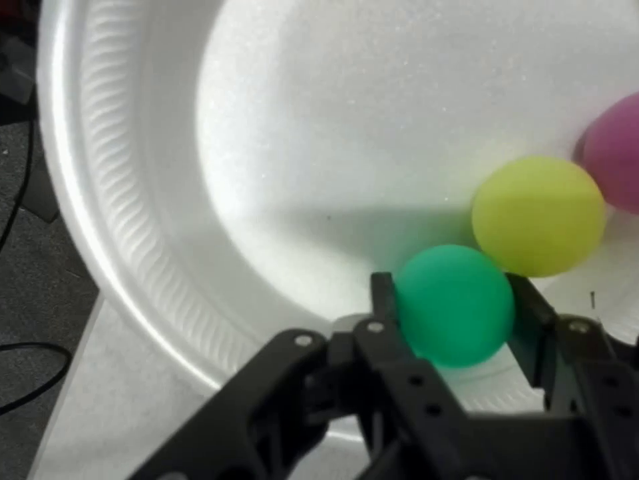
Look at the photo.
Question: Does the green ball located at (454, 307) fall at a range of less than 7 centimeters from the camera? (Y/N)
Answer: N

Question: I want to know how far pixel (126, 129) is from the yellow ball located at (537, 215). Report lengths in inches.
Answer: around 5.0 inches

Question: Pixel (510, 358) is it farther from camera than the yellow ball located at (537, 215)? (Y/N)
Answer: Y

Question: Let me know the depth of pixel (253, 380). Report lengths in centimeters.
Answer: around 10.5 centimeters

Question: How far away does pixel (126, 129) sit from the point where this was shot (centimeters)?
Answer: around 15.0 centimeters

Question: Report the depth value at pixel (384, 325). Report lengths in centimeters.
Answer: around 12.7 centimeters

